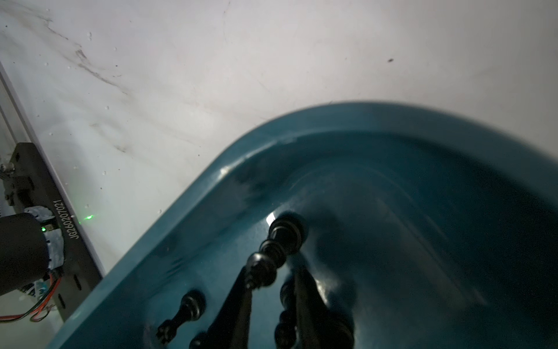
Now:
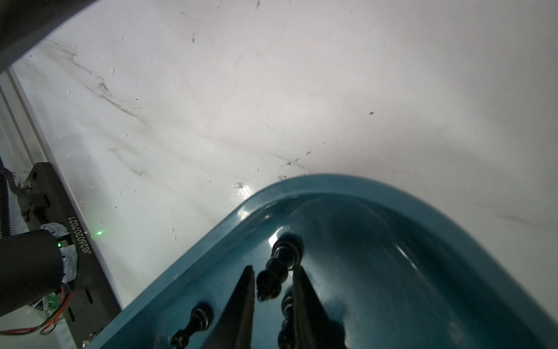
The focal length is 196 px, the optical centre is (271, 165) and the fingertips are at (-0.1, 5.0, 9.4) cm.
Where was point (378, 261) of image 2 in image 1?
[397, 242]
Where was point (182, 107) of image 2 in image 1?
[166, 71]
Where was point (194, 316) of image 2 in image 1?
[184, 305]
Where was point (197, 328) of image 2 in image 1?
[187, 318]
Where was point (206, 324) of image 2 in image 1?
[197, 314]
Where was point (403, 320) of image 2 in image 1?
[427, 313]
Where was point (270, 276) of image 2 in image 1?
[265, 260]
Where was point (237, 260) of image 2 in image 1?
[230, 243]
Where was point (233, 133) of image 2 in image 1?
[223, 97]
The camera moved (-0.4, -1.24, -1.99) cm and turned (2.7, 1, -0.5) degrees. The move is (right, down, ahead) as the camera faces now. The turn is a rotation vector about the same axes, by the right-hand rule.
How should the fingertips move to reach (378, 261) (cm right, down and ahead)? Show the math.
In image 1: (397, 242)
Lens distortion: small
With the camera's turn undone = (397, 242) rotated by (-2.7, -1, 0.5) degrees = (394, 253)
Disparity in x = 394 - 378 = 16 px
Pixels from centre = 394 - 271 = 123 px
Depth = (focal length * move right - pixels from centre * move ahead) / disparity = (196 * (-0.4) - 123 * (-1.99)) / 16 = (-78.4 - (-244.77)) / 16 = 166.37 / 16 = 10.4 cm
Right of the camera: about 5.7 cm
Down from the camera: about 4.8 cm
Offset = (right, down, depth) - fingertips = (5.7, 4.8, 10.4) - (-0.1, 5.0, 9.4) = (5.8, -0.2, 1.0) cm
Would the fingertips close on that exact spot? no
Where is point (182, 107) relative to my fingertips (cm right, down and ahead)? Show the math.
In image 1: (166, 71)
Lens distortion: small
With the camera's turn undone = (166, 71) rotated by (-2.7, -1, 0.5) degrees = (165, 80)
Disparity in y = 80 - 107 = -27 px
Pixels from centre = 80 - 165 = -85 px
Depth = (focal length * move down - pixels from centre * move ahead) / disparity = (196 * (-1.24) - (-85) * (-1.99)) / (-27) = (-243.04 - 169.15) / (-27) = -412.19 / (-27) = 15.3 cm
Right of the camera: about -7.0 cm
Down from the camera: about -4.2 cm
Offset = (right, down, depth) - fingertips = (-7.0, -4.2, 15.3) - (-0.1, 5.0, 9.4) = (-6.9, -9.2, 5.9) cm
Would the fingertips close on that exact spot? no
